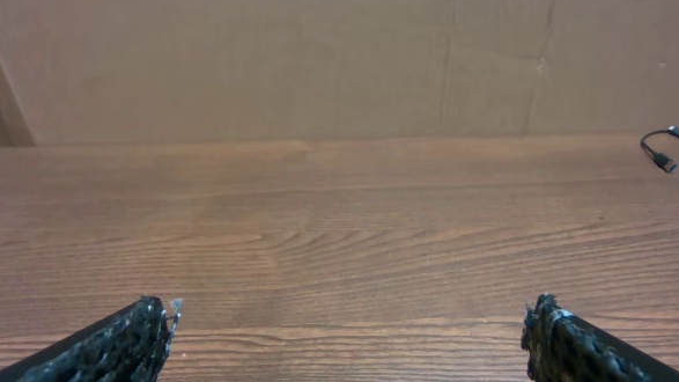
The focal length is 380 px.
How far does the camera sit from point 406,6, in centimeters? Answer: about 52.9 cm
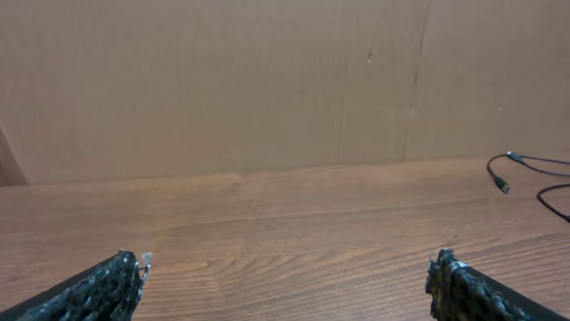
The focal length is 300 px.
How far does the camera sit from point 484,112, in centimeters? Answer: about 64.2 cm
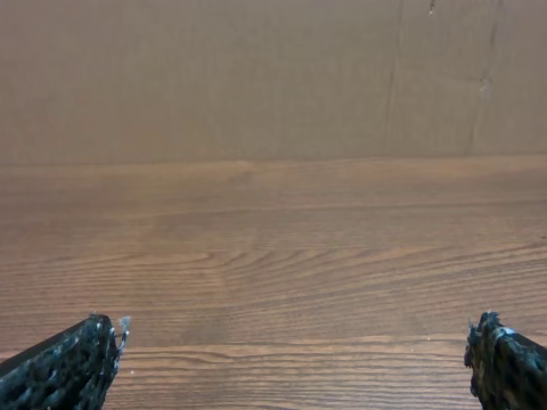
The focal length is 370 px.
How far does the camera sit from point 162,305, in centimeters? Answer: about 34.3 cm
